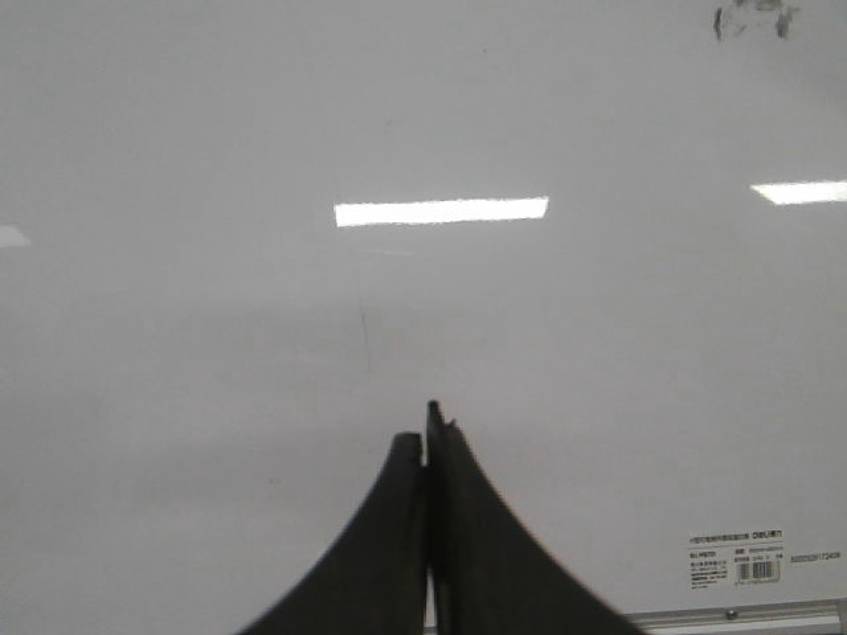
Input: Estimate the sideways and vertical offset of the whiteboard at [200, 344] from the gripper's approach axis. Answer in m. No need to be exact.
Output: left 0.11 m / down 0.06 m
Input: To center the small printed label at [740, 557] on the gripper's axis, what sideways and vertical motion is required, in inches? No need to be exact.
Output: right 6 in / down 7 in
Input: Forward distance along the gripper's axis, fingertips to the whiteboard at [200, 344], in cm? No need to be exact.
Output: about 19 cm
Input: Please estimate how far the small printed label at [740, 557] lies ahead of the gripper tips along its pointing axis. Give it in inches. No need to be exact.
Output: about 7 in
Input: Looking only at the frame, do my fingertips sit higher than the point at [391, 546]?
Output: yes
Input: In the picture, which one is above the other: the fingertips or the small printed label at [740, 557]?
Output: the fingertips
